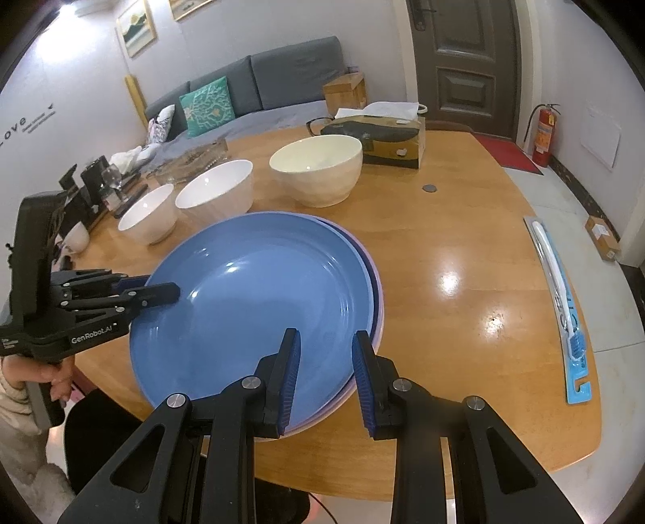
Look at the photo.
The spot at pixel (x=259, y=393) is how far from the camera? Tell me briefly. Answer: Maybe 76 mm.
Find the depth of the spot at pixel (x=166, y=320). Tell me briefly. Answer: Estimated at 181 mm.
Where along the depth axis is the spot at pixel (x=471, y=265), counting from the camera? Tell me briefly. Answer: Somewhere near 208 mm.
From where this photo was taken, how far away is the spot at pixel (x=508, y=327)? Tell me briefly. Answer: I'd estimate 160 mm.
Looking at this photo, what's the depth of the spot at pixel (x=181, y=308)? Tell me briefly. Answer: 194 mm or so.
